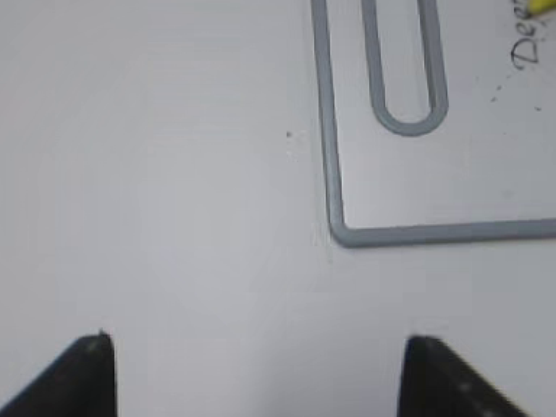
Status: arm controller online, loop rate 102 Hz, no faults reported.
Q: How far back from the lens is point (283, 20) (cm)? Use a full sentence.
A: Seen from the camera, point (283, 20) lies at a depth of 40.1 centimetres.
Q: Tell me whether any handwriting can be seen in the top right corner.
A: Yes, there is some dark handwriting in the top right corner.
Q: Distance of the cutting board at (472, 186) from the lens (cm)? Use a full sentence.
A: The distance between the lens and the cutting board at (472, 186) is 37.2 centimetres.
Q: camera to point (443, 162) distance pls
Use cm. Tell me briefly.
A: The camera's distance to point (443, 162) comes out to 37.5 centimetres.
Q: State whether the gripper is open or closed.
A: The gripper is open.
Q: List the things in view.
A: A white surface, a white board with a grey border and a grey rounded slot outline, some dark handwriting, a small yellow-green object at the top right edge, and two dark gripper fingers.
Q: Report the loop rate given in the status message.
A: 102 Hz
